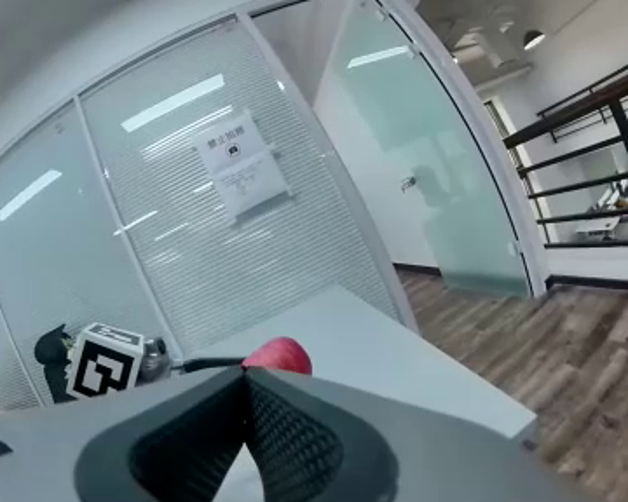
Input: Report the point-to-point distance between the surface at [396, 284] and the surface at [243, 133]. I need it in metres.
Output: Estimated: 1.10 metres.
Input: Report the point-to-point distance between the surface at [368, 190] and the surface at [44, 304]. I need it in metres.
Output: Estimated: 2.77 metres.
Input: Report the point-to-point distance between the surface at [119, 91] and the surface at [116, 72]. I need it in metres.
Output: Estimated: 0.14 metres.
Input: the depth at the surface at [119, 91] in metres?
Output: Approximately 1.10 metres.
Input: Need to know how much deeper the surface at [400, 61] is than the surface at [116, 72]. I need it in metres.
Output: Roughly 0.53 metres farther from the camera.
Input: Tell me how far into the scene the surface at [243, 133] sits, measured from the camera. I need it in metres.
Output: That's 1.24 metres.
